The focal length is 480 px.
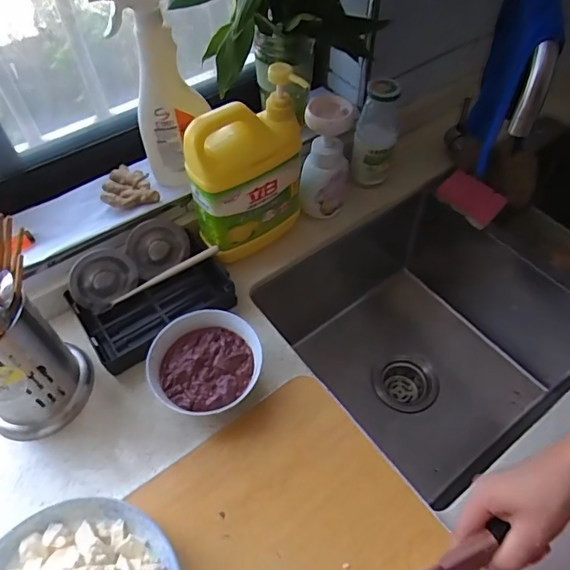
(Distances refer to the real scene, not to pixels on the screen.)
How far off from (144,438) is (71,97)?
55.1 centimetres

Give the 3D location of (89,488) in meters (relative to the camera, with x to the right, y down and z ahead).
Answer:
(-0.207, 0.215, 0.509)

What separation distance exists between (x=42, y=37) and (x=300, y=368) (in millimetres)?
597

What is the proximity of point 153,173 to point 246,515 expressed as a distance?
43.9 cm

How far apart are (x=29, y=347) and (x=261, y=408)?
0.249 m

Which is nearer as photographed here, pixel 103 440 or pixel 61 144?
pixel 103 440

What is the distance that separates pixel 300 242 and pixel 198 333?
21.8 cm

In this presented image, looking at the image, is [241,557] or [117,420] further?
[117,420]

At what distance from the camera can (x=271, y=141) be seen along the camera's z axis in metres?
0.560

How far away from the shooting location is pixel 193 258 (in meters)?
0.618

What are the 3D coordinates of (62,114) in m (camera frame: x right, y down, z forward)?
(-0.365, -0.280, 0.771)

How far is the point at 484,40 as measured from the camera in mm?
827

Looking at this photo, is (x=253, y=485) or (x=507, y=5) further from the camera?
(x=507, y=5)

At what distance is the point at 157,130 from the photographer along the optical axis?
1.929 feet

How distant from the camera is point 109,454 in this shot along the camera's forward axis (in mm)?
531

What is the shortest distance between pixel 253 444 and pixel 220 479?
0.048 meters

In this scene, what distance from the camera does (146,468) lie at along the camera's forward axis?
520 millimetres

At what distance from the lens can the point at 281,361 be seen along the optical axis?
0.587 metres

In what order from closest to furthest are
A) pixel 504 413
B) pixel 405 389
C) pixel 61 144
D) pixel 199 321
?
pixel 199 321, pixel 61 144, pixel 504 413, pixel 405 389

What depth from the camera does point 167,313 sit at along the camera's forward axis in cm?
61.4

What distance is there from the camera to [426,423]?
771 millimetres

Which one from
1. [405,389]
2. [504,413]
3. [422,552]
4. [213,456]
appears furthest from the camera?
[405,389]

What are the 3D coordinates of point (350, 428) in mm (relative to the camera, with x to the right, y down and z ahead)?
(72, 159, 533)
